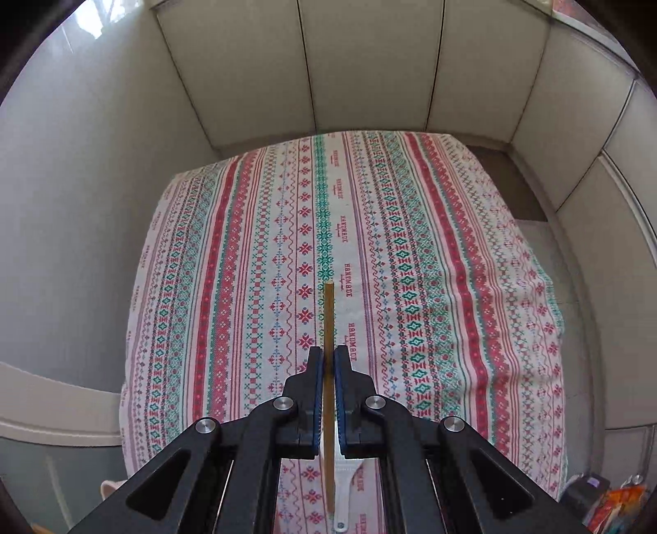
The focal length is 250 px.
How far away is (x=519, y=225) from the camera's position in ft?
2.166

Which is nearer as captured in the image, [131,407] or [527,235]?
[131,407]

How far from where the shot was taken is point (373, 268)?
28.6cm

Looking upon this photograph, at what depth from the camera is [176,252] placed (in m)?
0.318

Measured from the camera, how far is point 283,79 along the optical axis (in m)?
0.564

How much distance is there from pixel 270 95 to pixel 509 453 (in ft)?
3.242

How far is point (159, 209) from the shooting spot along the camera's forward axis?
0.360m

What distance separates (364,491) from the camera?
7.50 inches

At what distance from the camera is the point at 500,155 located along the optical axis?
0.792 meters

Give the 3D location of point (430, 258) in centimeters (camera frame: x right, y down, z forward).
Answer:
(12.1, -3.5, 28.5)

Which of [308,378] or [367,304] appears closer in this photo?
[308,378]

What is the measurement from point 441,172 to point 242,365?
385 mm

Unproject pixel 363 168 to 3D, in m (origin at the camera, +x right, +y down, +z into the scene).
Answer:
(0.051, -0.182, 0.351)

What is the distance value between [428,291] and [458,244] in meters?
0.081

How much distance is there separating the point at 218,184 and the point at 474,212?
399 millimetres

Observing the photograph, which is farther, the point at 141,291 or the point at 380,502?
the point at 141,291

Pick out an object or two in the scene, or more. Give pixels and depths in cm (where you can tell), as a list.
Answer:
- white spoon (344, 493): 19.0 cm
- thin wooden chopstick (329, 312)
- patterned tablecloth (411, 288): 27.4 cm

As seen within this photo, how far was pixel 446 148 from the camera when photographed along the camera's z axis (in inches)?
14.01
